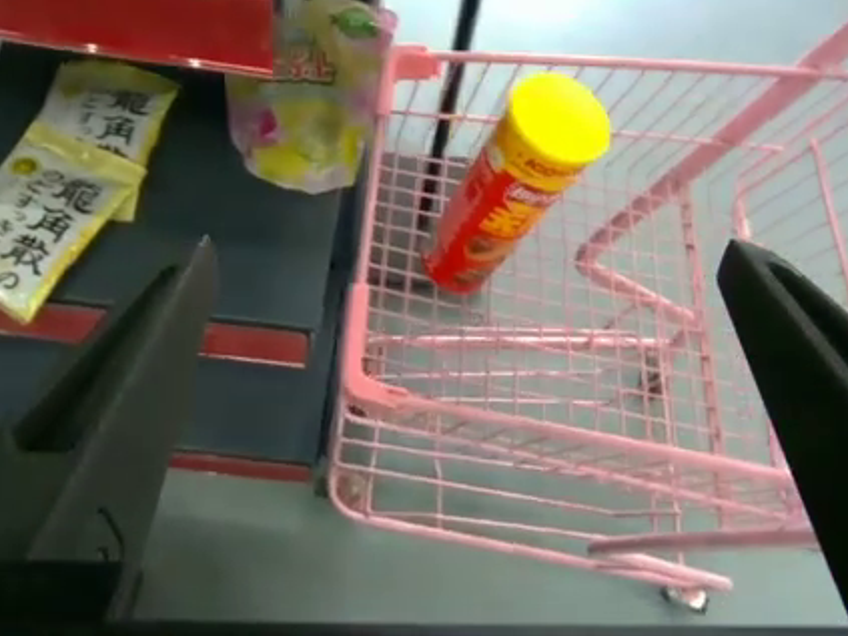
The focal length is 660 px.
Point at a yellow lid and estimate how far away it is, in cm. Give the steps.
Location: (558, 113)
Endpoints: (530, 77), (590, 162)
Size in pixels = √((590 - 530)² + (162 - 77)²) = 104 px
Physical size ≈ 6.8 cm
Distance from the camera = focal length · physical size / size in pixels = 660 · 6.8 / 104 = 43.2 cm
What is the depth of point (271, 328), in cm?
64.9
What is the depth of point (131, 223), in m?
0.676
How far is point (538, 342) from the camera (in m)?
1.145
